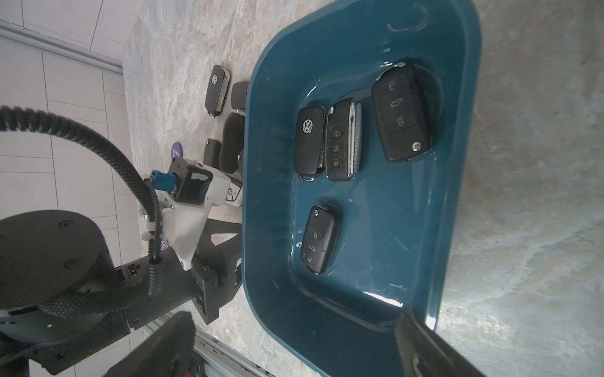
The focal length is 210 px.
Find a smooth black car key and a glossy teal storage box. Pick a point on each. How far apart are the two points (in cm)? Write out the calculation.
Smooth black car key: at (343, 139), depth ≈ 18.6 cm
Glossy teal storage box: at (330, 314), depth ≈ 21.8 cm
Difference across the image ≈ 16.0 cm
Depth difference = 21.8 - 18.6 = 3.2 cm
Distance = √(difference across the image² + depth difference²) = √(16.0² + 3.2²) = 16.3 cm
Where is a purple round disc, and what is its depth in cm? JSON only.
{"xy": [177, 148], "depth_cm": 46.3}
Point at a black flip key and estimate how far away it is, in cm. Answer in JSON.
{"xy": [311, 115], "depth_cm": 21.0}
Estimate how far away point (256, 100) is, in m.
0.200
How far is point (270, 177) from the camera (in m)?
0.227
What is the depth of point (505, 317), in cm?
14.4
